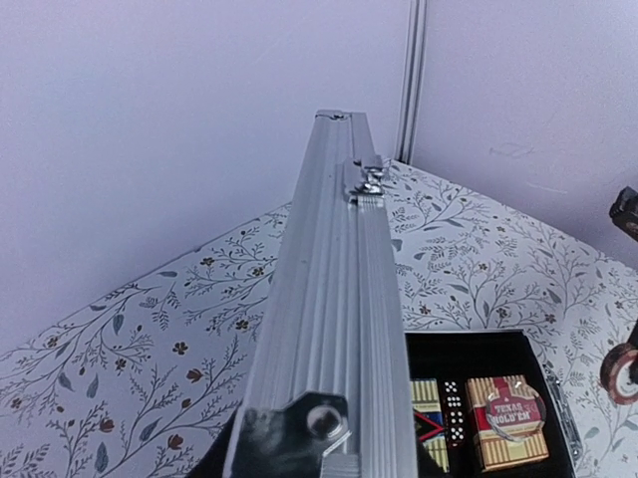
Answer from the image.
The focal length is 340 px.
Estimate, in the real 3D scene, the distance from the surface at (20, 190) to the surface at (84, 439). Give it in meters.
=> 0.256 meters
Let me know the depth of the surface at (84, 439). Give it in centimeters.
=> 22.9 centimeters
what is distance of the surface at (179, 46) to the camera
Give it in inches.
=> 12.9 inches
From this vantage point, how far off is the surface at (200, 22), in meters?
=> 0.328 meters
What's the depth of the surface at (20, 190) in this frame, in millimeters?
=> 257 millimeters
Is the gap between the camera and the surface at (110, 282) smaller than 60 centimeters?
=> yes
